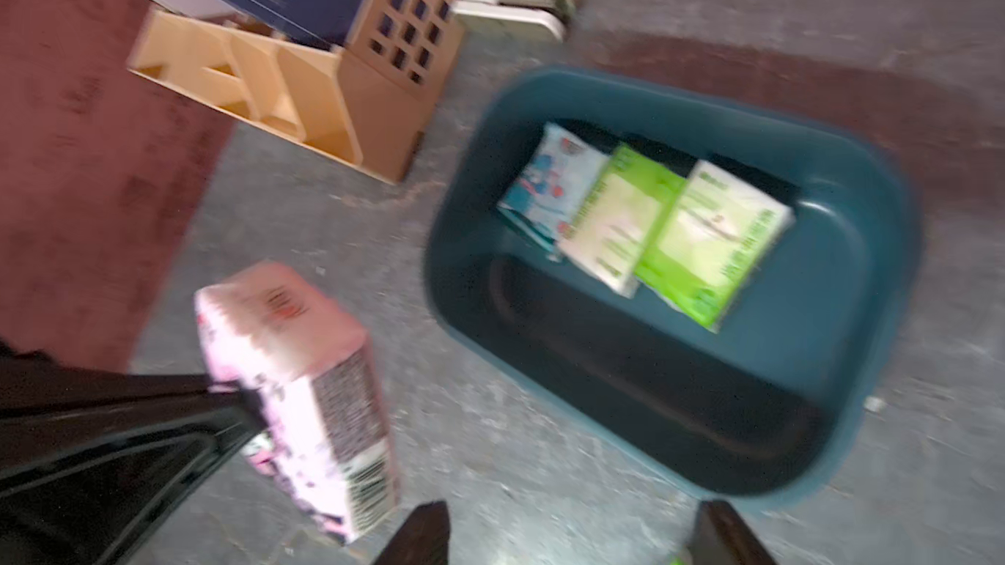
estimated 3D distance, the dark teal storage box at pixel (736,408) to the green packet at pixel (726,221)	9.4 cm
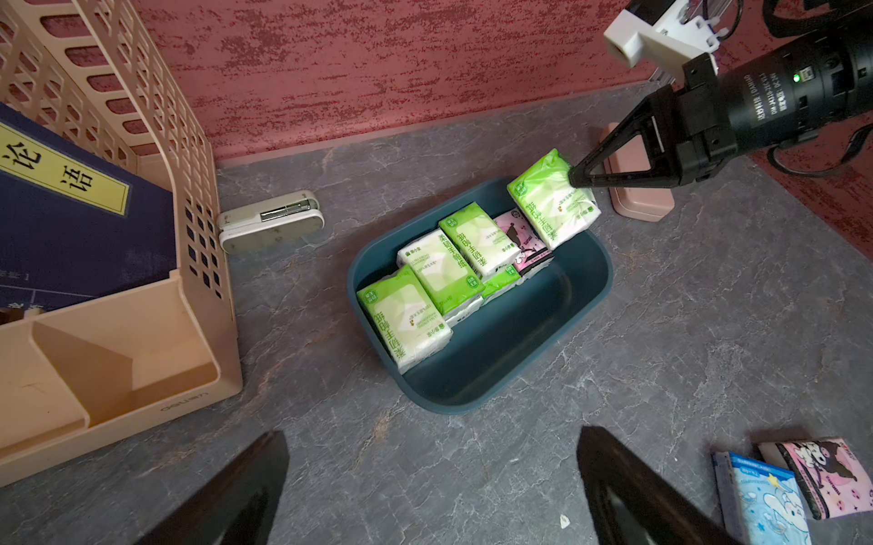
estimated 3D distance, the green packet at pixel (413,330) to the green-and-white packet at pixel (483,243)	11.2 cm
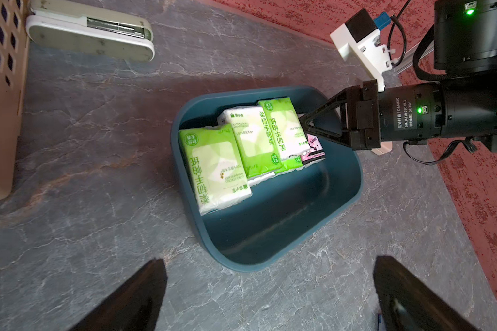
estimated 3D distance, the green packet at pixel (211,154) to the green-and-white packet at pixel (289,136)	10.4 cm
